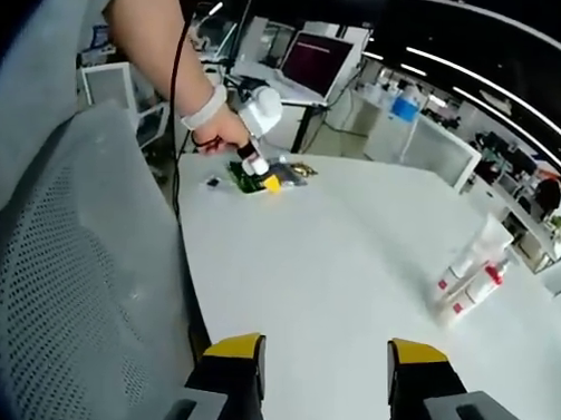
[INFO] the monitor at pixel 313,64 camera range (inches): 28.8
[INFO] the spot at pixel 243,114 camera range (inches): 13.8
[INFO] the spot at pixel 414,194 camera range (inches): 26.9
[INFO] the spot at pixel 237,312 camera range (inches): 10.1
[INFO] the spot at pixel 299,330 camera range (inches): 10.0
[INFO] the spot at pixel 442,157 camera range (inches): 40.3
